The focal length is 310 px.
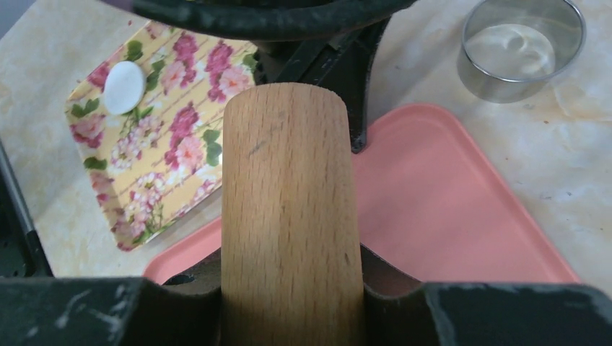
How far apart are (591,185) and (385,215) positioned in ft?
0.443

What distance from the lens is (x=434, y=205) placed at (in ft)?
0.752

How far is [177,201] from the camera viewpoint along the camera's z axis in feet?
0.976

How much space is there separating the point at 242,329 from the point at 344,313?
0.071 feet

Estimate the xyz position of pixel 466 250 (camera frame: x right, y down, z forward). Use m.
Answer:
(0.112, 0.053, 0.217)

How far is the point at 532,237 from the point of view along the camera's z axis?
8.13 inches

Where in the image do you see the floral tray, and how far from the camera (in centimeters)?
(166,166), 30.9 centimeters

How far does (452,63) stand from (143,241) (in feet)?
1.029

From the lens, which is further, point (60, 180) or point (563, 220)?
point (60, 180)

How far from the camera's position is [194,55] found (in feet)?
1.060

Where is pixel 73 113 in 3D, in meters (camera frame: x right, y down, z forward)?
(-0.267, -0.071, 0.354)

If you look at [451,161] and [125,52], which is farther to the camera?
[125,52]

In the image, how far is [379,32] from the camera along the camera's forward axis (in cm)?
17.8

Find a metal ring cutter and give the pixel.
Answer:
(522, 47)

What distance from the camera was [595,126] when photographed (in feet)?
0.687

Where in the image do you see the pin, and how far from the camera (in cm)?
(289, 209), 6.8 cm

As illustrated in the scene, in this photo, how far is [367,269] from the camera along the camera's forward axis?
0.281 ft

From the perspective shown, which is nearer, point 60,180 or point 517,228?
point 517,228

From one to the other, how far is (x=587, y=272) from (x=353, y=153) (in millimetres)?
171

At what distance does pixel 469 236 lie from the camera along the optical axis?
21.8 centimetres
